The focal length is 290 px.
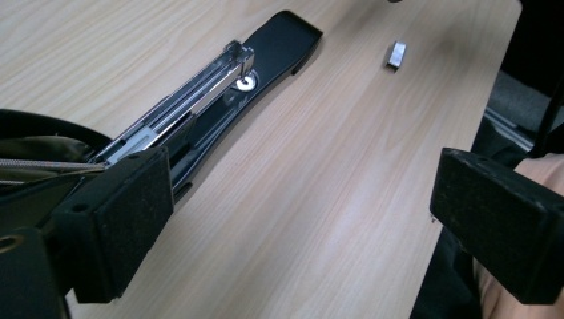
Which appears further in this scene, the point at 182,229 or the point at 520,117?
the point at 520,117

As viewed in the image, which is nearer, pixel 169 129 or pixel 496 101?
pixel 169 129

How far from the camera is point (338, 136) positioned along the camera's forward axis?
9.31 inches

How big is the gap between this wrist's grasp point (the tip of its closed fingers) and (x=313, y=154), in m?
0.114

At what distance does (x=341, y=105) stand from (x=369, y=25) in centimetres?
11.5

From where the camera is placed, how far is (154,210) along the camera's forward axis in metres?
0.081

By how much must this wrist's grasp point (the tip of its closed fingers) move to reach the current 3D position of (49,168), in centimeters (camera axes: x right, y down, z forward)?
(-10.0, 0.1, 0.0)

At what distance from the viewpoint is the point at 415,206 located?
22.2 centimetres

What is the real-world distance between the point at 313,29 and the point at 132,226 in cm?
24.4

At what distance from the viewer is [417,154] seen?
24.3 centimetres

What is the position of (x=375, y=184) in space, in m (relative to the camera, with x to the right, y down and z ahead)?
(0.073, 0.019, 0.224)

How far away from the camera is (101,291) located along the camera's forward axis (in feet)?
0.200

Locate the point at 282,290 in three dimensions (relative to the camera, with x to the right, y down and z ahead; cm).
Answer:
(0.0, 8.2, 18.0)

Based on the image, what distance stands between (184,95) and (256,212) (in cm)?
8.9

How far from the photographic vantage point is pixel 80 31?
0.233 meters

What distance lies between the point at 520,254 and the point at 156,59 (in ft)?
0.832

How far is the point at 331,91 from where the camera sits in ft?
0.837

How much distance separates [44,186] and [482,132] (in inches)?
13.42

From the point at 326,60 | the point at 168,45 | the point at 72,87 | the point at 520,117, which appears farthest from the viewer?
the point at 520,117

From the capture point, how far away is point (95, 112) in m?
0.206

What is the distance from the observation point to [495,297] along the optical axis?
0.203 m

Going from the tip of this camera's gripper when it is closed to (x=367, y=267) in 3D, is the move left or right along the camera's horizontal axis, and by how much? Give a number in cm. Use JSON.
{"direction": "right", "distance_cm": 4.8}

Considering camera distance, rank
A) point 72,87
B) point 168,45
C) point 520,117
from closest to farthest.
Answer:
point 72,87 < point 168,45 < point 520,117

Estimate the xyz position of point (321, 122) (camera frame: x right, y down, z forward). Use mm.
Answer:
(32, -30, 239)

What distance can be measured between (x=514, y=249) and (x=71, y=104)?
10.04 inches

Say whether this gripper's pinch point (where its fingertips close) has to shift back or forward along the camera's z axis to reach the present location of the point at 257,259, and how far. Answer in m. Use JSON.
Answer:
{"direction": "forward", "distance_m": 0.073}

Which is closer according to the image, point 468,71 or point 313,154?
point 313,154
